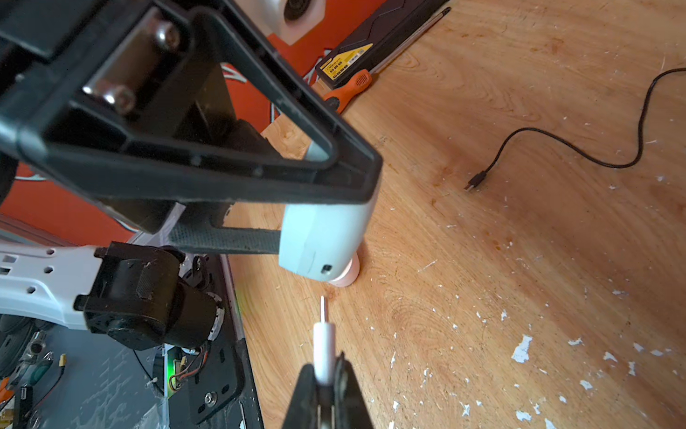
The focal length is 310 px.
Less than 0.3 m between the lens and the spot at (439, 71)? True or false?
false
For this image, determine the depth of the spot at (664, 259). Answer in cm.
About 23.0 cm.
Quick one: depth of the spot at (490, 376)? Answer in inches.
9.6 in or so.
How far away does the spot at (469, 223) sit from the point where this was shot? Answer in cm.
It's 30.6 cm away.
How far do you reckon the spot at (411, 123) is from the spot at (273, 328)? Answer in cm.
28.6 cm or so.
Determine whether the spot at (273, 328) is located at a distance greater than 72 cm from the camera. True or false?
false
